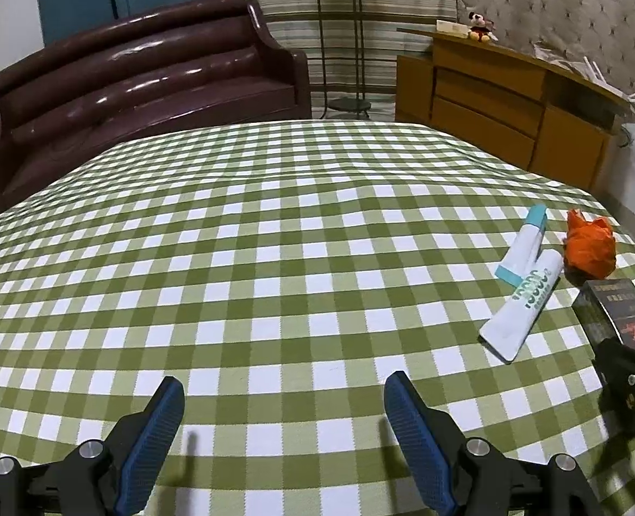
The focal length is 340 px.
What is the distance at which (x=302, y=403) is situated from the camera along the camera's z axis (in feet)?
0.43

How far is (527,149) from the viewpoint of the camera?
129.9cm

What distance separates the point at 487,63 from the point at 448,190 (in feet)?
4.99

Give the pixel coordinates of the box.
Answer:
(620, 316)

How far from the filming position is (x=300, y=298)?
0.18m

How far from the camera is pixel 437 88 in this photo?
5.301ft

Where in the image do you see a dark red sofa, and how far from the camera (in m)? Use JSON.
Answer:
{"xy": [137, 88], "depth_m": 1.508}

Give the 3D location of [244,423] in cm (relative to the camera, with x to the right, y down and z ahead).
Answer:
(-3.0, 6.9, 12.5)

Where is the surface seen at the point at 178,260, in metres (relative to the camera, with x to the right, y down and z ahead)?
(-0.090, 0.000, 0.203)

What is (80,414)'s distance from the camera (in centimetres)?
12.1

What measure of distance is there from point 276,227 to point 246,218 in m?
0.03

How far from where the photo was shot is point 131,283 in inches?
7.43

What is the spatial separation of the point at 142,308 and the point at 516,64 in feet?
5.41

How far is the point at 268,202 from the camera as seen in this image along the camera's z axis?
24.5cm

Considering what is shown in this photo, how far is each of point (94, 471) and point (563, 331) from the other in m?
0.22

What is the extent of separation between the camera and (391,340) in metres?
0.16

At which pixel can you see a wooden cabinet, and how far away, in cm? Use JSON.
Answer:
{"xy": [511, 104], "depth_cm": 126.6}

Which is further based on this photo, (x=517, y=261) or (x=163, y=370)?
(x=517, y=261)

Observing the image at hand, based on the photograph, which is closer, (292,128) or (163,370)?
(163,370)

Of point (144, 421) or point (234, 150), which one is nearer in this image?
point (144, 421)
